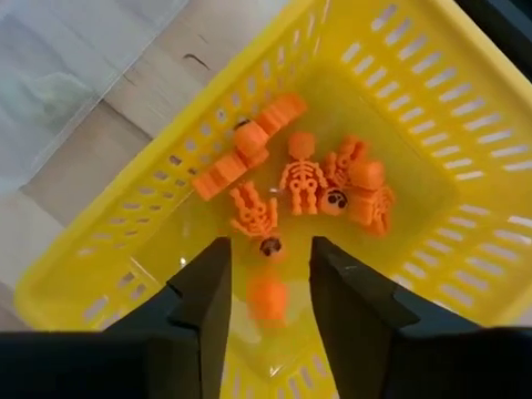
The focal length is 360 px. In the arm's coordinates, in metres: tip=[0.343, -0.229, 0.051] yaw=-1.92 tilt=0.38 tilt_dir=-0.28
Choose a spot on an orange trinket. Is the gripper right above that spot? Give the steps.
Orange trinket: at (268, 298)
Where the gripper would land: (272, 245)
Offset right in the picture ≈ -0.001 m
Offset up in the picture ≈ -0.024 m
Picture right, in the arm's axes = (cos(yaw), sin(yaw)) = (cos(-1.92), sin(-1.92)) = (-0.342, -0.940)
Picture up, in the arm's axes = (-sin(yaw), cos(yaw)) = (0.940, -0.342)
Move = offset right × picture right + offset up × picture up = -0.001 × (-0.342, -0.940) + (-0.024) × (0.940, -0.342) = (-0.022, 0.009) m
Target = tip + move = (0.343, -0.229) + (-0.022, 0.009) = (0.321, -0.220) m
Distance to move = √((-0.022)² + 0.009²) = 0.024 m
Lined up (within 0.02 m)? 0.024 ≥ 0.02, so no
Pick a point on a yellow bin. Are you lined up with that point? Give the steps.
Yellow bin: at (468, 166)
Where the gripper would land: (272, 245)
Offset right in the picture ≈ 0.081 m
Offset up in the picture ≈ 0.033 m
Picture right, in the arm's axes = (cos(yaw), sin(yaw)) = (cos(-1.92), sin(-1.92)) = (-0.342, -0.940)
Picture up, in the arm's axes = (-sin(yaw), cos(yaw)) = (0.940, -0.342)
Move = offset right × picture right + offset up × picture up = 0.081 × (-0.342, -0.940) + 0.033 × (0.940, -0.342) = (0.003, -0.087) m
Target = tip + move = (0.343, -0.229) + (0.003, -0.087) = (0.346, -0.316) m
Distance to move = √(0.003² + (-0.087)²) = 0.087 m
Lined up (within 0.02 m)? 0.087 ≥ 0.02, so no
